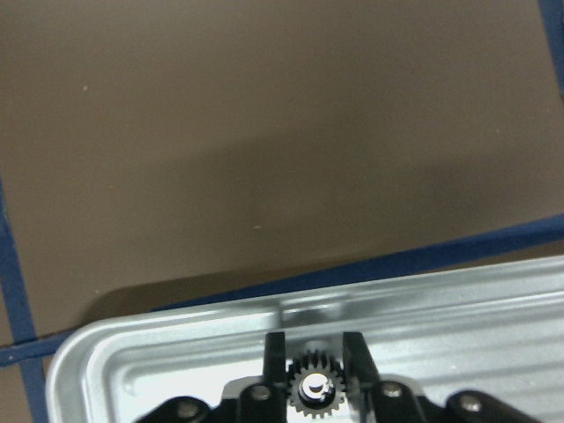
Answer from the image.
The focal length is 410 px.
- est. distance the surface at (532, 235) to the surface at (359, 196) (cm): 7.2
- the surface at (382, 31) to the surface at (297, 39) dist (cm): 3.5
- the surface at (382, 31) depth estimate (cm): 16.9
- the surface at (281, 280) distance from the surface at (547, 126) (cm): 12.6
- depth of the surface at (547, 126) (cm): 16.7
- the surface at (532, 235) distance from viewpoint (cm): 16.6
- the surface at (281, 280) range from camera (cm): 16.9
